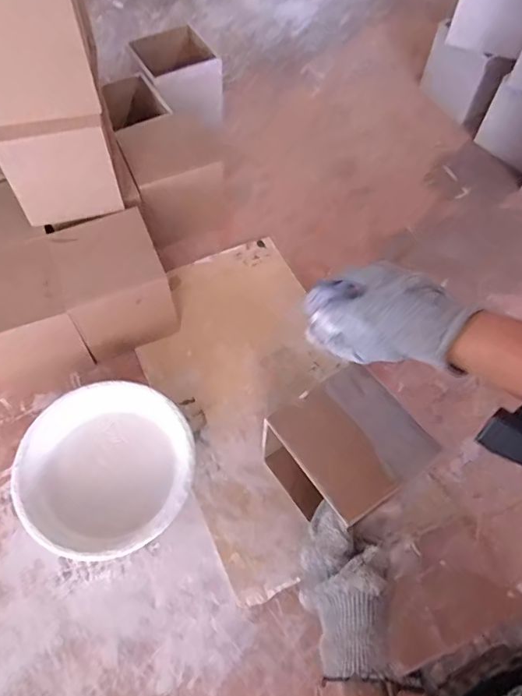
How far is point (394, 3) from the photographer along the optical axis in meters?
1.03

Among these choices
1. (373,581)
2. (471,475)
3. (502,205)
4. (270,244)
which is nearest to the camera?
(373,581)

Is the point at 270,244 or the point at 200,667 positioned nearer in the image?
the point at 200,667

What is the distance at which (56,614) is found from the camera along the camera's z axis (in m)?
0.44

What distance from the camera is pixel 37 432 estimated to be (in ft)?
1.57

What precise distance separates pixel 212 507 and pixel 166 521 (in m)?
0.07

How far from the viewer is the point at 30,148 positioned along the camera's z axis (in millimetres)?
468

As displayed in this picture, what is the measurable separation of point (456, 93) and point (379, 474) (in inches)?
27.14

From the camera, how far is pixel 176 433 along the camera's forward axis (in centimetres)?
48.7

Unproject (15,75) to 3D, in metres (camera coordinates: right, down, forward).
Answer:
(-0.221, -0.244, 0.425)

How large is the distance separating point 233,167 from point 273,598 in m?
0.61

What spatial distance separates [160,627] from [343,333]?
1.033ft

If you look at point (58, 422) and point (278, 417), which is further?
point (58, 422)

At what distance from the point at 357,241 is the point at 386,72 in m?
0.42

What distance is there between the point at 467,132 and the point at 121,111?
0.55 metres

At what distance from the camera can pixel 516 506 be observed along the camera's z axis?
0.51 metres

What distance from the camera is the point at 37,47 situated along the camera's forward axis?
1.359ft

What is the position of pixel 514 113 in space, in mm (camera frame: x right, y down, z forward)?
(356, -332, 728)

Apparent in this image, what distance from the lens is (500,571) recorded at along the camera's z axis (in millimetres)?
480

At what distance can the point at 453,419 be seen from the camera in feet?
1.84

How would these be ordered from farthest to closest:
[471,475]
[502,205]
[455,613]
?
[502,205] > [471,475] > [455,613]

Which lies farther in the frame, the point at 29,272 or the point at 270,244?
the point at 270,244

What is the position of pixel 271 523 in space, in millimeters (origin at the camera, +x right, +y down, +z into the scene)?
(9, 176, 488)
